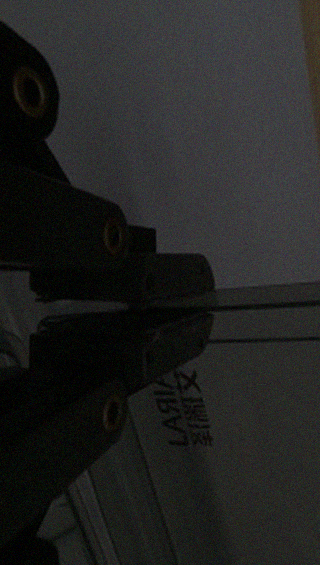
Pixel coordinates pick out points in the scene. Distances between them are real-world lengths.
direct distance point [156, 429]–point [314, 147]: 141 mm
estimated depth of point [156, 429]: 167 mm
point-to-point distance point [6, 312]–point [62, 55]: 88 mm
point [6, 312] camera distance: 146 mm
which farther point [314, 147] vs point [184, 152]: point [314, 147]
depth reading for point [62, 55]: 139 mm
